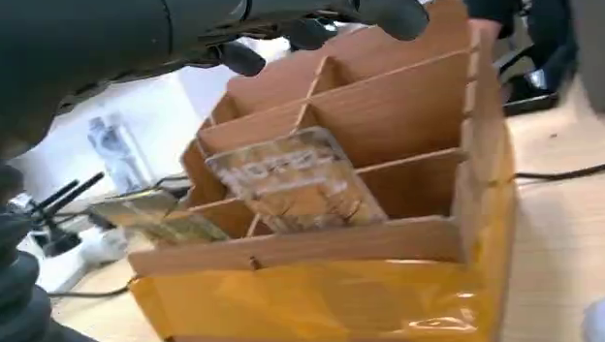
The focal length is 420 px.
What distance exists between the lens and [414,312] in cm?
16.6

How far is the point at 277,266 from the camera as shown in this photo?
0.624 ft

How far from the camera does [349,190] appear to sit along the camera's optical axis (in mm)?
149

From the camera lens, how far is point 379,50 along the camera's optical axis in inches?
10.53

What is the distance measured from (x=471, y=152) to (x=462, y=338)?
7.4cm

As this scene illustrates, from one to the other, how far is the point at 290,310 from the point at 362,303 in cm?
4.0

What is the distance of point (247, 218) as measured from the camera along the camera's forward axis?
222 millimetres

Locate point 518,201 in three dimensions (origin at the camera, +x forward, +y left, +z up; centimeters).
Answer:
(26.6, -14.2, -2.0)

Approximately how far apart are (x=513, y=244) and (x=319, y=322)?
0.393 ft

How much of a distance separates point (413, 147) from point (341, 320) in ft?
0.354

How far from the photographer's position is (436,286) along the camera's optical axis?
0.155 m

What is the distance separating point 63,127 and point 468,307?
1101 mm

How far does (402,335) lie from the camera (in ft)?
0.572

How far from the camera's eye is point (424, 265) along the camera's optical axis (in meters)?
0.153

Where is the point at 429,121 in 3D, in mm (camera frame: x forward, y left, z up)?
(228, -70, 27)

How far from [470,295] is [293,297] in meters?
0.082

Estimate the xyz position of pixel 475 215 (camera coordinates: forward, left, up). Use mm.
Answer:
(157, -67, -17)

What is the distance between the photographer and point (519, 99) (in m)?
0.423
